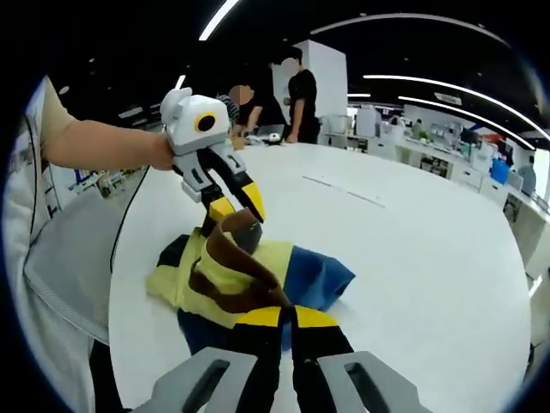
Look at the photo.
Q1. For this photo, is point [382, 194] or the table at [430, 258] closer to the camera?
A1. table at [430, 258]

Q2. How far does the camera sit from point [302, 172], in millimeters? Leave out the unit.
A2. 606

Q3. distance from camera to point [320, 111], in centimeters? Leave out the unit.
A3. 259.5

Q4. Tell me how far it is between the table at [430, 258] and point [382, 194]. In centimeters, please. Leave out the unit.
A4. 25.1

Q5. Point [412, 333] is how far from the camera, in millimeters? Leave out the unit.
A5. 132

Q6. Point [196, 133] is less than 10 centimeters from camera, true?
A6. nope

